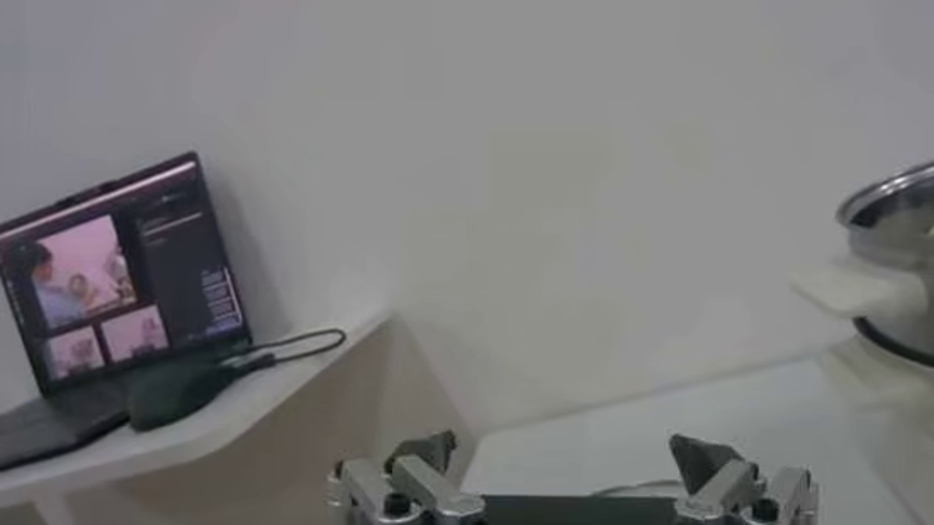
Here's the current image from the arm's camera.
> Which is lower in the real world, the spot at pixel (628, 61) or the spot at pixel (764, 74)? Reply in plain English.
Of the spot at pixel (628, 61) and the spot at pixel (764, 74), the spot at pixel (764, 74) is lower.
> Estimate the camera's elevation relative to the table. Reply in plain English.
The camera is 0.316 m above the table.
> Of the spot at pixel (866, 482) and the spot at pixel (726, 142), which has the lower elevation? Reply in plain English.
The one that's lower is the spot at pixel (866, 482).
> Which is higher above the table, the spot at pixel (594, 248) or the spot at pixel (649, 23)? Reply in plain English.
Of the spot at pixel (594, 248) and the spot at pixel (649, 23), the spot at pixel (649, 23) is higher.
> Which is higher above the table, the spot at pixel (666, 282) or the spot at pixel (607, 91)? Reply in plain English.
Of the spot at pixel (666, 282) and the spot at pixel (607, 91), the spot at pixel (607, 91) is higher.
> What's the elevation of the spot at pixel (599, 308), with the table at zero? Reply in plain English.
The spot at pixel (599, 308) is 0.122 m above the table.
